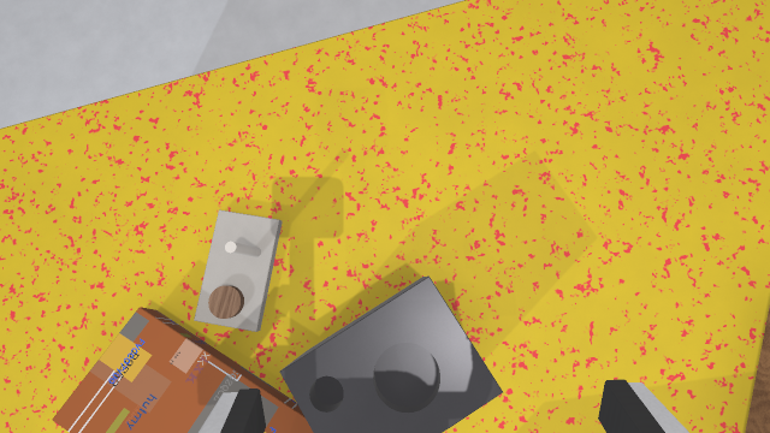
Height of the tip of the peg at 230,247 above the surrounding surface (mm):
47
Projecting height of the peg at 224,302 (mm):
7
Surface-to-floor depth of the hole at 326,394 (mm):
14
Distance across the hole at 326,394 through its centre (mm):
19
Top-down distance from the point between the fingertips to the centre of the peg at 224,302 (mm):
132
